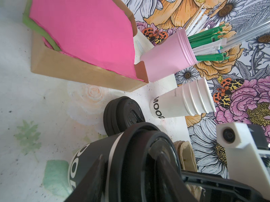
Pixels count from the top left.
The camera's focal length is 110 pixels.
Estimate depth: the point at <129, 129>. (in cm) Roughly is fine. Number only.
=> 10
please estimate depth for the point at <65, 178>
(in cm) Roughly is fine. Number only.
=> 14
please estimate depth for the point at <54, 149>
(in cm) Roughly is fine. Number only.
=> 14
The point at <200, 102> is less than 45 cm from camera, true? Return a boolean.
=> True
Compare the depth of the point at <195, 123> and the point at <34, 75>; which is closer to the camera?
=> point at <34, 75>
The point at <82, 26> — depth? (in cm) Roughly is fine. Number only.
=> 15
